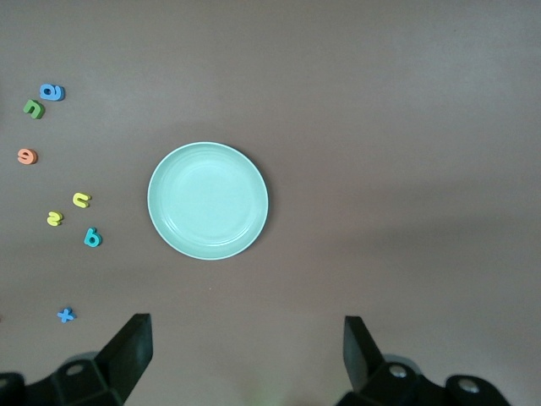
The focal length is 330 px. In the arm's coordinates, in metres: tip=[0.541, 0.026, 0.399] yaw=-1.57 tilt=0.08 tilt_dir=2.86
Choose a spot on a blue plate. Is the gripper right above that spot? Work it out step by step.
Blue plate: at (207, 190)
Where the gripper would land: (268, 196)
Error right in the picture ≈ -0.105 m
Error up in the picture ≈ 0.006 m
Picture right, in the arm's axes = (cos(yaw), sin(yaw)) = (cos(-1.57), sin(-1.57)) = (0.001, -1.000)
Picture up, in the arm's axes = (-sin(yaw), cos(yaw)) = (1.000, 0.001)
Move = error right × picture right + error up × picture up = -0.105 × (0.001, -1.000) + 0.006 × (1.000, 0.001) = (0.006, 0.105) m
Goal = tip + move = (0.541, 0.026) + (0.006, 0.105) = (0.547, 0.131) m
Length of the move = √(0.006² + 0.105²) = 0.105 m
Lined up (within 0.02 m)? 0.105 ≥ 0.02, so no
